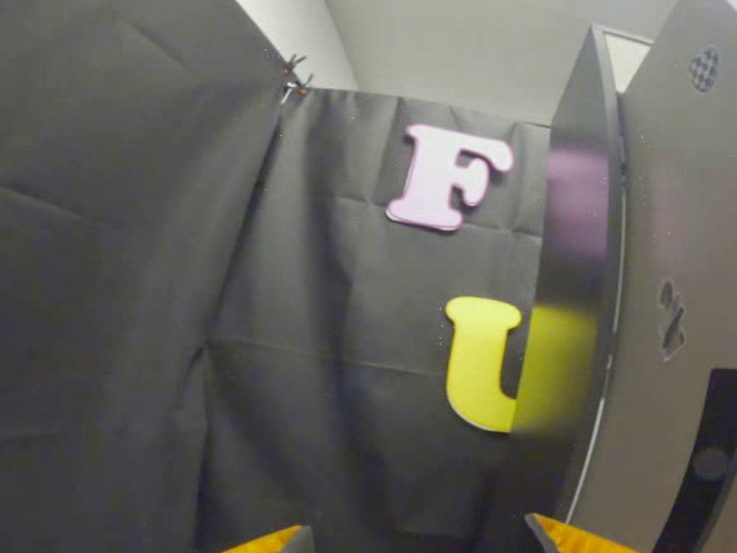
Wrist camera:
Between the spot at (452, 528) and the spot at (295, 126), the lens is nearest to the spot at (452, 528).
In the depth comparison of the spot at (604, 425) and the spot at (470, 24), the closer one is the spot at (604, 425).
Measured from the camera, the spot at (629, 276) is 0.323 meters away.
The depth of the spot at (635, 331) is 0.289 meters.
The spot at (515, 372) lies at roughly 0.825 meters from the camera.
